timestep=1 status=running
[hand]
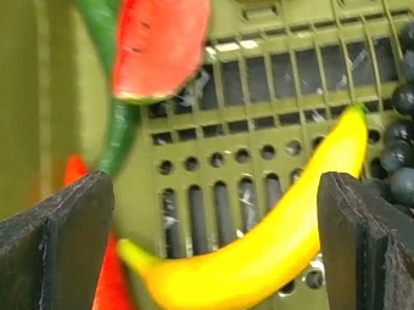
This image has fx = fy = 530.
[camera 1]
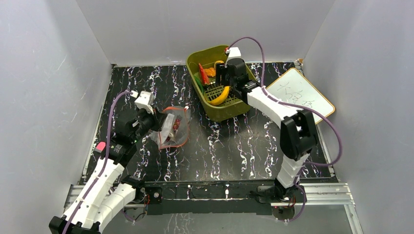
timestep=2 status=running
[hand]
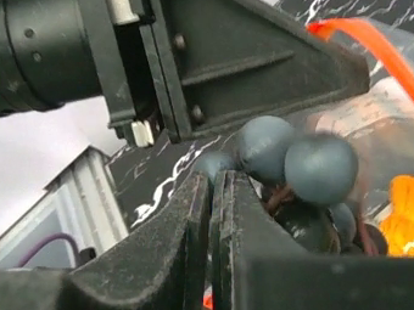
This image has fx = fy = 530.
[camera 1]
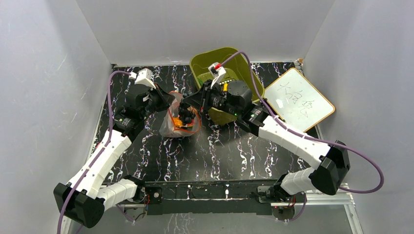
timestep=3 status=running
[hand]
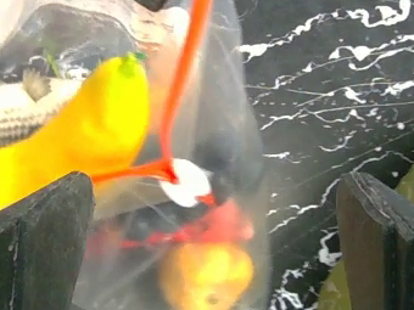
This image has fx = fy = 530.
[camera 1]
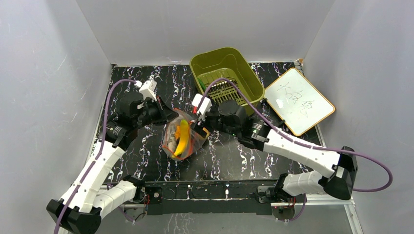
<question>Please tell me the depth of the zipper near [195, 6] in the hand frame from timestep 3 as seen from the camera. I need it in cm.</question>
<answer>16.5</answer>
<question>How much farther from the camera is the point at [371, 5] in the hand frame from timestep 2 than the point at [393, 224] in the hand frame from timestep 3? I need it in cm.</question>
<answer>49.3</answer>
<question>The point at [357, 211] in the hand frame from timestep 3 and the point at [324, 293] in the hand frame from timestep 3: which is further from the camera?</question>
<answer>point at [324, 293] in the hand frame from timestep 3</answer>
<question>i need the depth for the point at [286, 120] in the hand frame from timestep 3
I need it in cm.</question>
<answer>45.6</answer>
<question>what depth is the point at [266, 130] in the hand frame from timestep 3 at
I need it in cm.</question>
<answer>45.0</answer>
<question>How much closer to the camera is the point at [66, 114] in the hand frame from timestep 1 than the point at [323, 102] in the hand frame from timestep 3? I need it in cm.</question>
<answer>15.0</answer>
